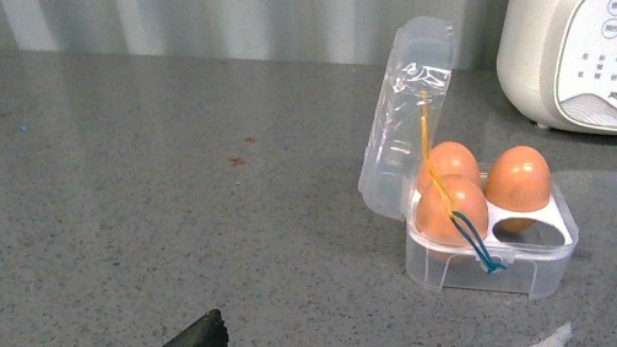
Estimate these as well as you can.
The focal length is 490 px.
Operator: Does the egg at pixel (452, 157) appear on the left or right relative to the tool tip?
Robot: right
Operator: Given the gripper's current pointing direction, how far ahead of the fingertips is the egg at pixel (452, 157)? (Unit: m)
Robot: 0.206
